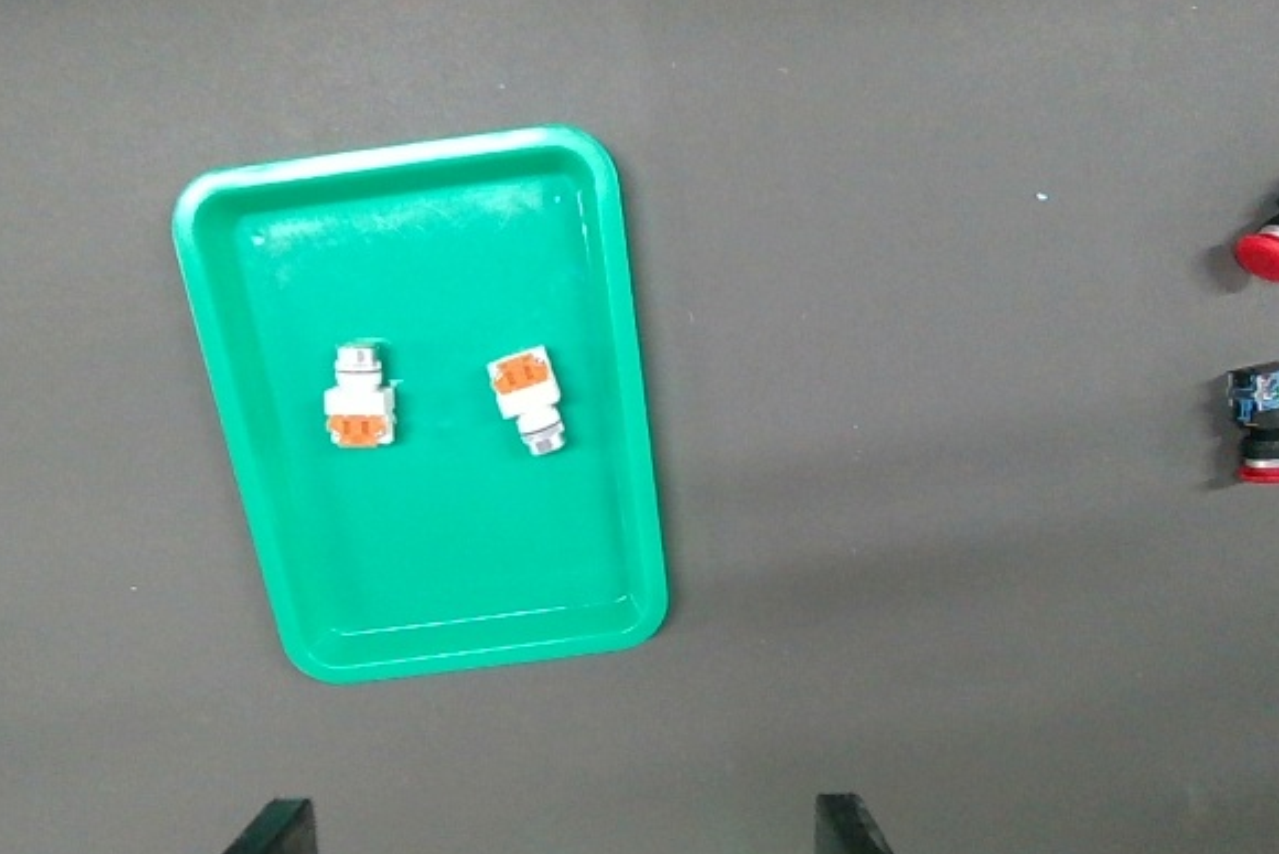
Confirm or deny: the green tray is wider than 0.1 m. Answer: yes
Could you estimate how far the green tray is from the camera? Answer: Approximately 0.592 m.
